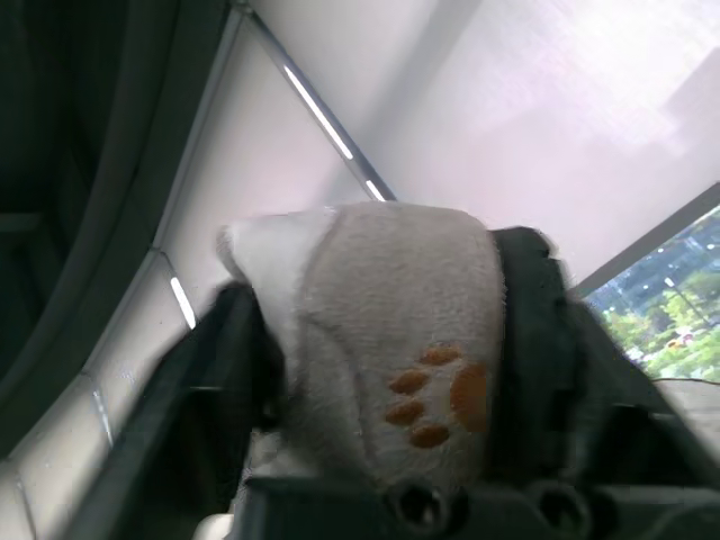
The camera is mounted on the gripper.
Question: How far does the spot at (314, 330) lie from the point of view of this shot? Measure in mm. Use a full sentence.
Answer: As far as I can tell, the spot at (314, 330) is 70 mm from the camera.

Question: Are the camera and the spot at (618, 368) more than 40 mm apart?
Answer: yes

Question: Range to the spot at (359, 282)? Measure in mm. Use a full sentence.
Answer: In this image, the depth of the spot at (359, 282) is roughly 72 mm.

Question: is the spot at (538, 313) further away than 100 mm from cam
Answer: no

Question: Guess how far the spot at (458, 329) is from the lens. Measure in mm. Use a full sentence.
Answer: As far as I can tell, the spot at (458, 329) is 71 mm from the camera.

